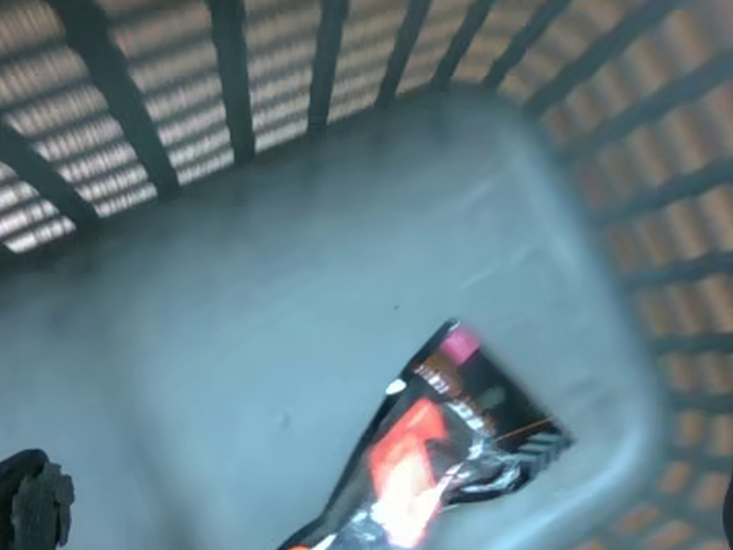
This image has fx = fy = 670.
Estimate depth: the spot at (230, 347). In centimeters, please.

31.3 cm

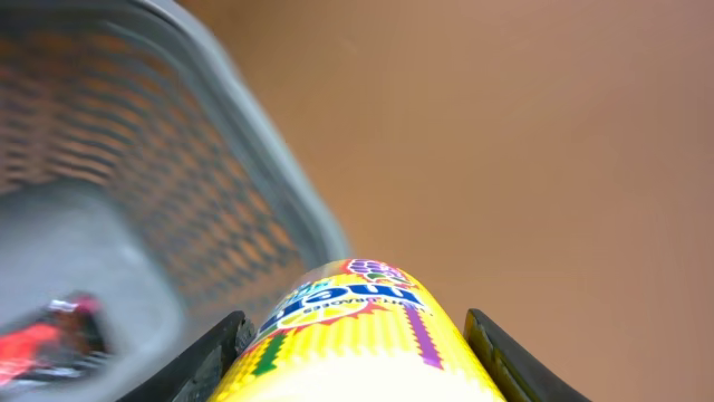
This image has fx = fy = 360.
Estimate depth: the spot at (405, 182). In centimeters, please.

44.6 cm

